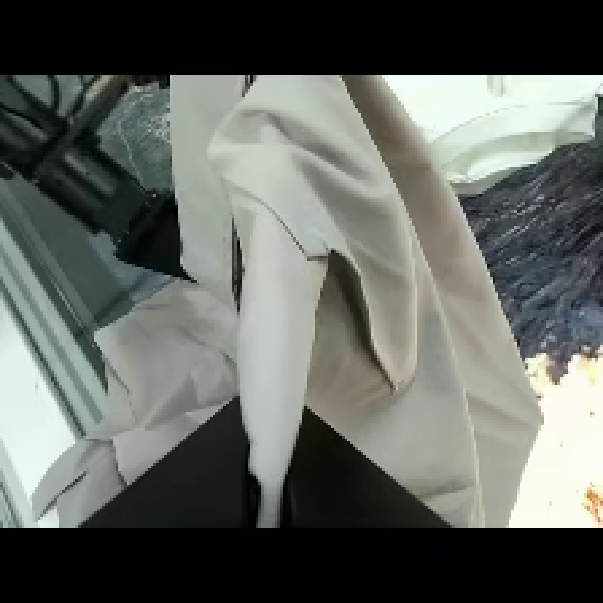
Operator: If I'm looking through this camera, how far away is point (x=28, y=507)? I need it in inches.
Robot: It's roughly 21.3 in from the lens.
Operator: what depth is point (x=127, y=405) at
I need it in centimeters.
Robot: It's 53.5 cm away.
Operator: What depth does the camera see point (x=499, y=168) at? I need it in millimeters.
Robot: The camera is 500 mm from point (x=499, y=168).
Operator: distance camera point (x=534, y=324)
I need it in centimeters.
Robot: Estimated at 43.9 cm.
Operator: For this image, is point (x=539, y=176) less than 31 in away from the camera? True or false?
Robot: True.
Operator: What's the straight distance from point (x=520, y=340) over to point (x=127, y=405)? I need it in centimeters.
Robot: Estimated: 32.0 cm.
